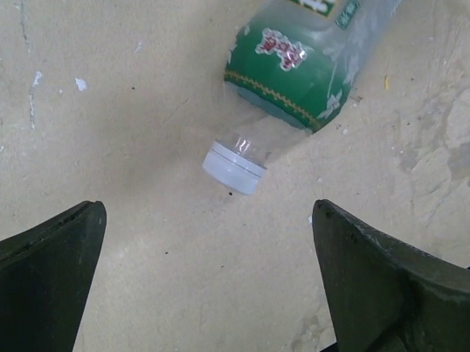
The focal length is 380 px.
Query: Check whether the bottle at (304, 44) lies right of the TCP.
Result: Yes
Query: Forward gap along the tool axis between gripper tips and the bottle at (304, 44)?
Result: 6.0 centimeters
